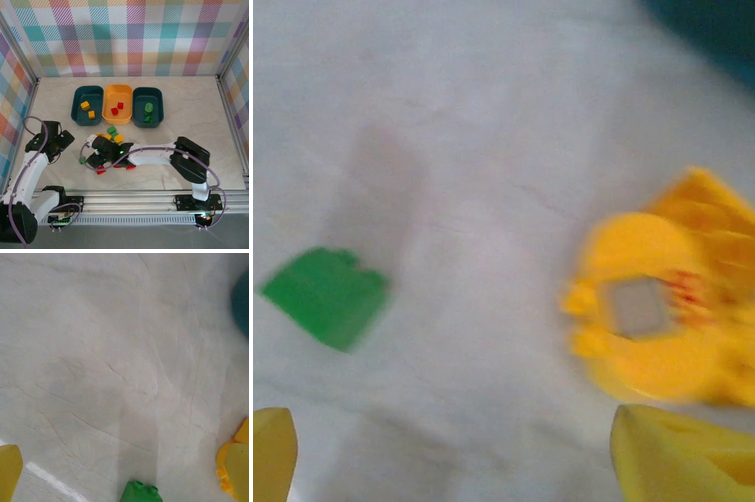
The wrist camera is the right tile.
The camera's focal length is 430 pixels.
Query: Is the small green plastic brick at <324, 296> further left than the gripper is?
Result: Yes
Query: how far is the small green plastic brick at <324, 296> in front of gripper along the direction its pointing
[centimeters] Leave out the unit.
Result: 6.6
